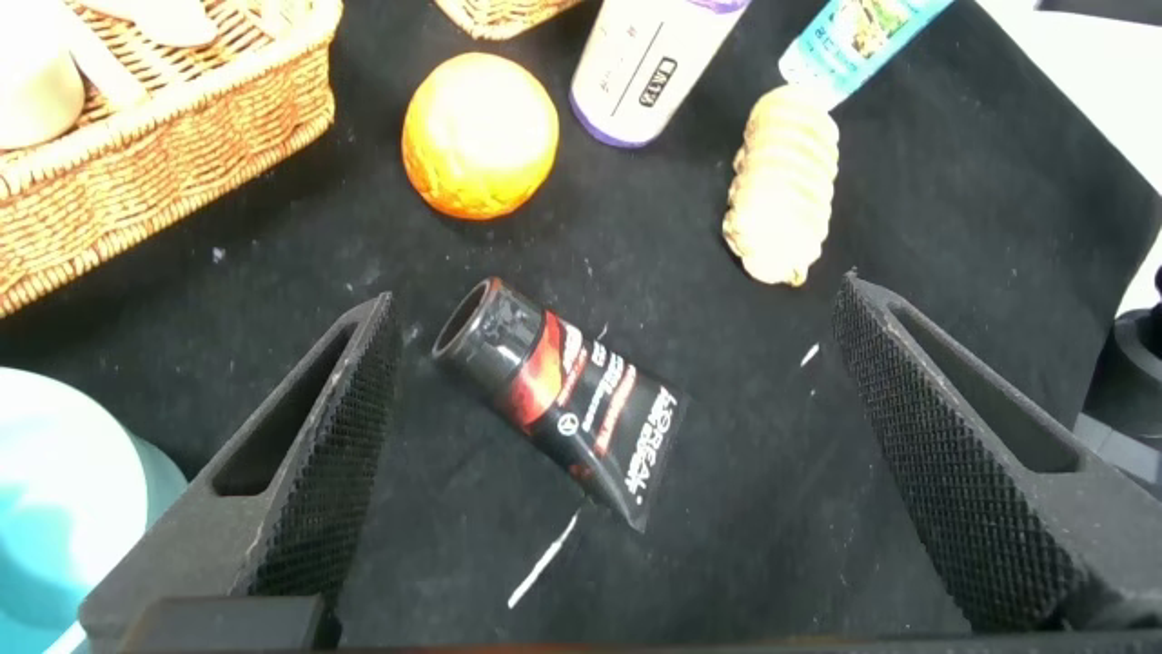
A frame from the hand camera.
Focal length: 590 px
Question: 12 cm: is the black tube at (594, 411) wider than that?
Answer: No.

Question: From the image, estimate how long the black tube at (594, 411) really is. Roughly is fine.
Answer: About 13 cm.

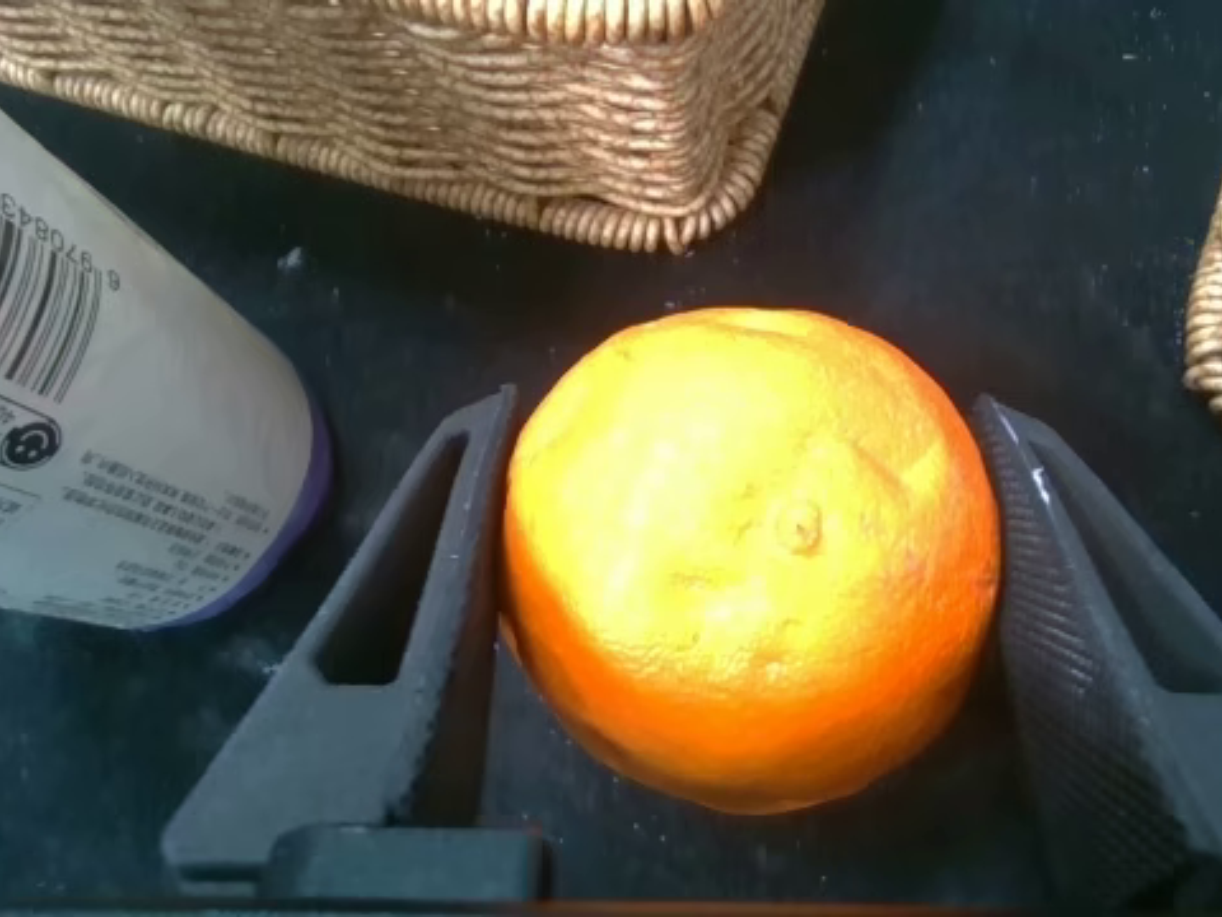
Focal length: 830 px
Question: 9.4 cm: is the orange at (754, 538) wider than that?
Answer: No.

